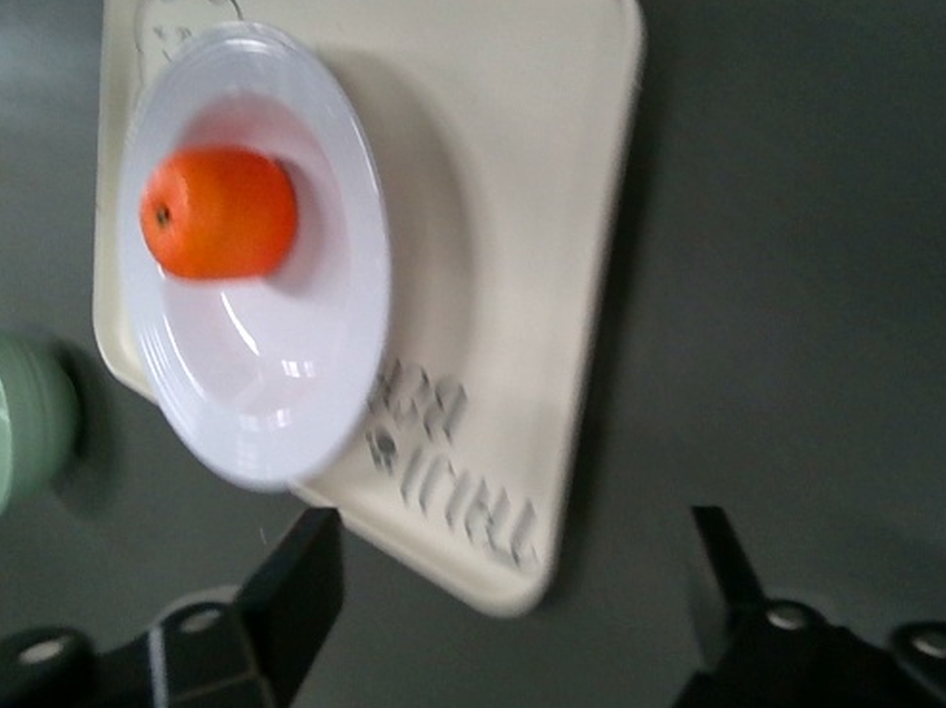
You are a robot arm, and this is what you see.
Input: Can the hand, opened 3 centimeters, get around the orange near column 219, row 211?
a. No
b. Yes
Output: a. No
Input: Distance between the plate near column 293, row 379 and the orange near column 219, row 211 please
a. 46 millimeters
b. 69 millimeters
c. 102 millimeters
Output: c. 102 millimeters
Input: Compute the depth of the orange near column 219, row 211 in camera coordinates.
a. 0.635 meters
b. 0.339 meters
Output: b. 0.339 meters
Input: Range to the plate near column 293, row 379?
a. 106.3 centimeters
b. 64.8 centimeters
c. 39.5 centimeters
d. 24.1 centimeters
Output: c. 39.5 centimeters
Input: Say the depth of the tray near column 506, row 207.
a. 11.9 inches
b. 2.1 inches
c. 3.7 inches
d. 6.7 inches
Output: a. 11.9 inches
